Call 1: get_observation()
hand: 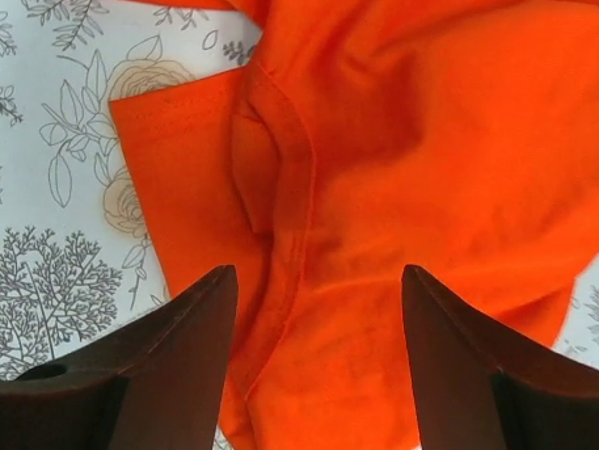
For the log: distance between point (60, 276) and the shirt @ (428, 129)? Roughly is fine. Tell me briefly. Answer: I get 159 millimetres.
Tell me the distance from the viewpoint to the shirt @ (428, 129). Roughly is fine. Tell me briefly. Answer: The camera is 195 millimetres from the shirt @ (428, 129).
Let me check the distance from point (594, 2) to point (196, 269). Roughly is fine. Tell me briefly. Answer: 195 millimetres or so.
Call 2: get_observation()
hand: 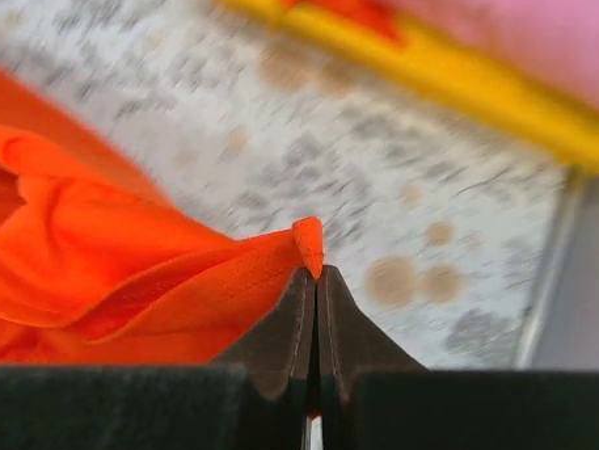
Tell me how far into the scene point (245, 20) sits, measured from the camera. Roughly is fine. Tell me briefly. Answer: Roughly 387 millimetres from the viewpoint.
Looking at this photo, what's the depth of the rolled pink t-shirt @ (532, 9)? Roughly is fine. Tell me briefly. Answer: The rolled pink t-shirt @ (532, 9) sits about 353 millimetres away.
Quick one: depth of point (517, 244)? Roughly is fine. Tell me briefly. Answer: Somewhere near 407 millimetres.
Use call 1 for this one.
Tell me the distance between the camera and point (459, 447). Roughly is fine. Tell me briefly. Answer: Roughly 86 millimetres from the viewpoint.
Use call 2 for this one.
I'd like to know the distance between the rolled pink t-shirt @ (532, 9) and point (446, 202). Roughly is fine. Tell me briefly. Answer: Around 152 millimetres, point to point.
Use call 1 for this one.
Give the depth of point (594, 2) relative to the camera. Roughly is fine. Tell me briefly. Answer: Approximately 195 millimetres.
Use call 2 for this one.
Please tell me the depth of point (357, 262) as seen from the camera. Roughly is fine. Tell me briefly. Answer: Looks like 388 millimetres.
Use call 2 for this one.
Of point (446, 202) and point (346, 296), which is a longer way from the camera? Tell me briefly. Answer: I'd go with point (446, 202).
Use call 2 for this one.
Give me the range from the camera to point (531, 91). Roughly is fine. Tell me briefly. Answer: That's 411 millimetres.
